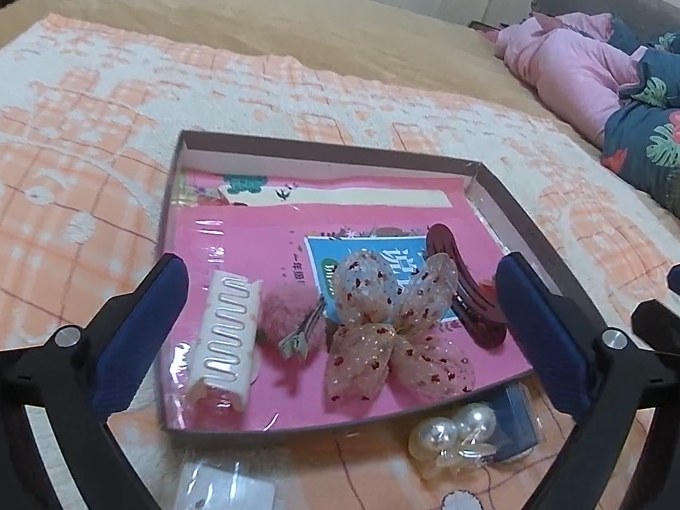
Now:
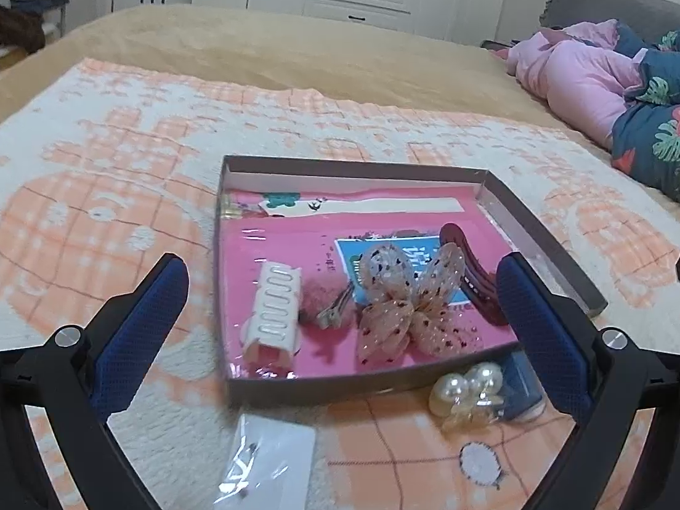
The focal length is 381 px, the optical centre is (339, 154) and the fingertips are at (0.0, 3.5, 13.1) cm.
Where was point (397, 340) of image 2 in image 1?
[375, 375]
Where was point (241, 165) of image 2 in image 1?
[201, 142]
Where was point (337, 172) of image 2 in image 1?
[311, 155]
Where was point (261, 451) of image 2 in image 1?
[210, 509]
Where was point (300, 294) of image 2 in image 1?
[258, 313]
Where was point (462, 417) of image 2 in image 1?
[447, 469]
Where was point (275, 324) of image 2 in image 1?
[226, 358]
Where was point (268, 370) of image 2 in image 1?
[219, 406]
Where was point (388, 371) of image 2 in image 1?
[363, 420]
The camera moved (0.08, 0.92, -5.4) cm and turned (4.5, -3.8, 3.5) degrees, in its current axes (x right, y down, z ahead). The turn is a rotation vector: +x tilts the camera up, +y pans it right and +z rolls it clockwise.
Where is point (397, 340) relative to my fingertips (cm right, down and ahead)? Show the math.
Match in image 1: (375, 375)
Lens distortion: too large to triangulate
Depth by eye ≈ 21.2 cm
Right of the camera ≈ 3.6 cm
Down from the camera ≈ 11.4 cm
From the fingertips = (right, down, depth) − fingertips = (3.6, 11.4, 21.2) − (0.0, 3.5, 13.1) = (3.6, 7.9, 8.1) cm
Between the fingers? no
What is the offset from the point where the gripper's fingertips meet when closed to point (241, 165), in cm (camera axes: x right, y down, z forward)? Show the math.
Match in image 1: (201, 142)
Lens distortion: small
With the camera's turn undone = (201, 142) rotated by (-4.5, 3.8, -3.5) degrees = (229, 179)
Disparity in y = 179 − 165 = 14 px
Pixels from centre = 179 − 154 = 25 px
Depth = (focal length × move down − pixels from centre × move ahead) ÷ disparity = (381 × 0.92 − 25 × (-5.4)) ÷ 14 = (350.52 − (-135)) ÷ 14 = 485.52 ÷ 14 = 34.7 cm
Right of the camera ≈ -9.1 cm
Down from the camera ≈ 1.0 cm
From the fingertips = (right, down, depth) − fingertips = (-9.1, 1.0, 34.7) − (0.0, 3.5, 13.1) = (-9.1, -2.5, 21.6) cm
Between the fingers? no
